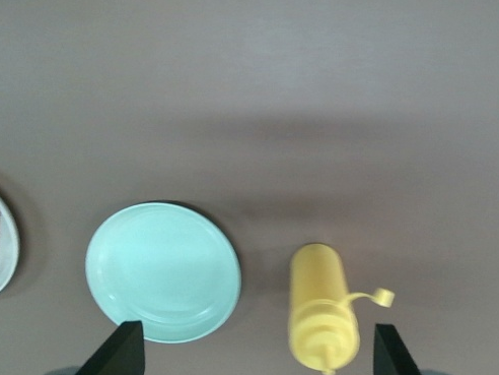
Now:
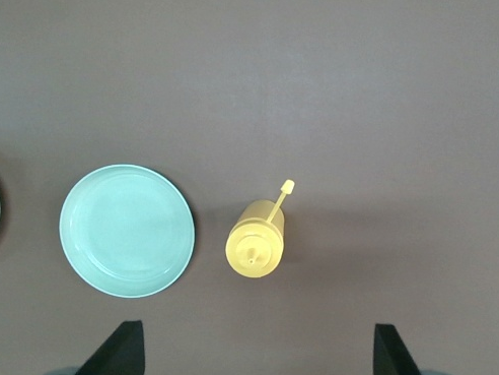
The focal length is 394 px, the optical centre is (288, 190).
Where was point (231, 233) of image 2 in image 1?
[299, 321]
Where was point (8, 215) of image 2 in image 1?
[28, 249]
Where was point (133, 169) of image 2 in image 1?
[170, 207]
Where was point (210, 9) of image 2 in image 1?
[264, 17]
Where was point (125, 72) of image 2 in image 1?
[158, 91]
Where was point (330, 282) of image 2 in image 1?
hidden
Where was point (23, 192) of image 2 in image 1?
[44, 223]
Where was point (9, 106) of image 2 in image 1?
[22, 126]
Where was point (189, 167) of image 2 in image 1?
[233, 203]
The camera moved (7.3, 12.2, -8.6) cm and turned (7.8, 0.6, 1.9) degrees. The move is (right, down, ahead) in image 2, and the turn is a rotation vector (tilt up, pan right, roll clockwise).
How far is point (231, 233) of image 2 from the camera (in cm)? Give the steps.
Same point in image 1: (299, 321)
Lens distortion: small
Without the rotation = (299, 321) rotated by (-7.8, -0.6, -1.9) degrees = (301, 383)
Shift in y = 383 - 233 = 150 px
Pixels from centre = 383 - 190 = 193 px
Depth = (focal length * move down - pixels from centre * move ahead) / shift = (394 * 12.2 - 193 * (-8.6)) / 150 = (4806.8 - (-1659.8)) / 150 = 6466.6 / 150 = 43.1 cm
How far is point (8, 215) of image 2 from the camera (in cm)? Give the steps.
Same point in image 1: (28, 249)
Lens distortion: small
Without the rotation = (28, 249) rotated by (-7.8, -0.6, -1.9) degrees = (17, 315)
Shift in y = 315 - 215 = 100 px
Pixels from centre = 315 - 190 = 125 px
Depth = (focal length * move down - pixels from centre * move ahead) / shift = (394 * 12.2 - 125 * (-8.6)) / 100 = (4806.8 - (-1075)) / 100 = 5881.8 / 100 = 58.8 cm
